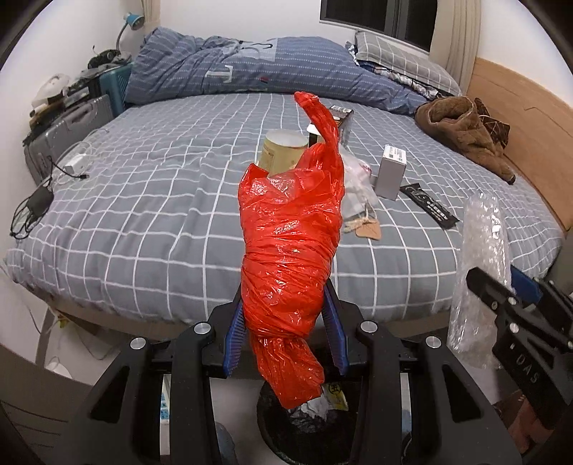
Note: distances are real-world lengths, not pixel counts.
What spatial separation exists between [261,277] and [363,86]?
1043 mm

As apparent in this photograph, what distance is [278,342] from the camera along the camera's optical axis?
0.283ft

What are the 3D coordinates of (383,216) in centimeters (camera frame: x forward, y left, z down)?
(28.8, -13.9, -2.6)

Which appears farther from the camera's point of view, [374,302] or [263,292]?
[374,302]

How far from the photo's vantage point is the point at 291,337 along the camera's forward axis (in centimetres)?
8.7

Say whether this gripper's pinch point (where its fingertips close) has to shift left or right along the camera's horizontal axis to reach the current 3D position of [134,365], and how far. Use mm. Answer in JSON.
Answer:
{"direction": "left", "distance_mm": 49}

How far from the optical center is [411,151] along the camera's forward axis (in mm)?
499

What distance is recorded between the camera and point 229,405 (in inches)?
19.54

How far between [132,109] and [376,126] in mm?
1053

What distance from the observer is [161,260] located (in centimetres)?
22.8

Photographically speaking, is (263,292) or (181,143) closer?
(263,292)

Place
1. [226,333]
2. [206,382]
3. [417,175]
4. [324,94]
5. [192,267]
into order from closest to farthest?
[206,382], [226,333], [192,267], [417,175], [324,94]

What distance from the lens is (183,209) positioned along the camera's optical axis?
276 mm

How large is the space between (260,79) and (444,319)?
3.462ft

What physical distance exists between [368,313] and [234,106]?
0.757m

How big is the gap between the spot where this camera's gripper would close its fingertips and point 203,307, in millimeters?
136

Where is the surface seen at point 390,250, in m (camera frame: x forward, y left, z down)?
(0.249, -0.131, 0.020)

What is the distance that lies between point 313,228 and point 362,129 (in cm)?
61.0

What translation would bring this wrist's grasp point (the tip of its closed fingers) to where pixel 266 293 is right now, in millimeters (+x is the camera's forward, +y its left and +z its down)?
(-41, 7, -10)

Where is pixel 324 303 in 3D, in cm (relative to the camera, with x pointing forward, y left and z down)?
(9.7, -1.8, 3.2)

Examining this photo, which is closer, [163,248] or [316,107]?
[316,107]

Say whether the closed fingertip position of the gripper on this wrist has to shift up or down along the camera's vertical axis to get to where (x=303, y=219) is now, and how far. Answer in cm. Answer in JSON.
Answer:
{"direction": "up", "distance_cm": 4.2}

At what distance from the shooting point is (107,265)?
21.6cm

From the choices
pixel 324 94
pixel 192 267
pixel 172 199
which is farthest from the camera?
pixel 324 94

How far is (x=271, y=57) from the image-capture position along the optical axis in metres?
0.720

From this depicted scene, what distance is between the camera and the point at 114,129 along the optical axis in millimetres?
556

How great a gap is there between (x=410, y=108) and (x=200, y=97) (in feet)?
3.268
